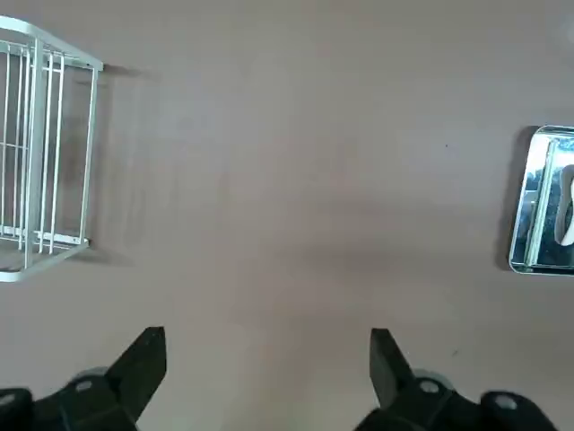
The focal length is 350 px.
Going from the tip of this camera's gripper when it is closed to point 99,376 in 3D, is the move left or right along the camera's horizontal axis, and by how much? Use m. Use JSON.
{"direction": "left", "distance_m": 0.048}

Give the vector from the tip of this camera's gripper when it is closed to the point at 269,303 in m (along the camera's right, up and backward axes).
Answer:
(-0.027, -0.102, -0.489)

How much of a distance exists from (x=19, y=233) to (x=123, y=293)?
204 mm

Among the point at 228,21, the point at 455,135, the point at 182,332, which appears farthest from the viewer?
the point at 182,332

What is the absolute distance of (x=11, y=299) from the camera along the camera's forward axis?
0.628 meters

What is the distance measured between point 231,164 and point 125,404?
1.703ft

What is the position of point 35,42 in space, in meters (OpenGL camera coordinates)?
(-0.310, 0.218, -0.423)

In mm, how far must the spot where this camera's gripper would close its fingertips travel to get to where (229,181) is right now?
475

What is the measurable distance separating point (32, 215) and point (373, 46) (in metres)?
0.571

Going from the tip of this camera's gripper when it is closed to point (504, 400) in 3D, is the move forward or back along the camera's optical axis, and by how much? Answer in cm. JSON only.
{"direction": "back", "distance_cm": 6.7}

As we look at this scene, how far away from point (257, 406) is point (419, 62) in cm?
69.7

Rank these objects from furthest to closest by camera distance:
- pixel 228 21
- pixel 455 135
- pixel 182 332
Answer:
pixel 182 332 → pixel 455 135 → pixel 228 21

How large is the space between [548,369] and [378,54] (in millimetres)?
690

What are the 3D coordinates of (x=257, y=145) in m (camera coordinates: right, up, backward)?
(-0.053, 0.128, -0.598)

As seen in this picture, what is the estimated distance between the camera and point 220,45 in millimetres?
569

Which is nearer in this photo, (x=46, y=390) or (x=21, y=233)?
(x=21, y=233)

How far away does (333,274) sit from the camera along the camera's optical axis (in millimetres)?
639

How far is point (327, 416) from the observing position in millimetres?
687

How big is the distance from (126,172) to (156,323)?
11.02 inches

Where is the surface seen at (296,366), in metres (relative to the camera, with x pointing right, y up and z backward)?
(0.015, -0.281, -0.667)

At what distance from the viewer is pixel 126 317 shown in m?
0.641

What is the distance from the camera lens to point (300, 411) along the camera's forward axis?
2.243 feet

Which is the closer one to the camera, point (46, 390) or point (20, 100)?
point (20, 100)

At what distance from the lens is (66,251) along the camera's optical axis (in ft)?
1.849

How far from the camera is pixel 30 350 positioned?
2.118 feet

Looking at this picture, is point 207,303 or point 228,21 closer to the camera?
point 228,21

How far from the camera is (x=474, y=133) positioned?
60.6 cm
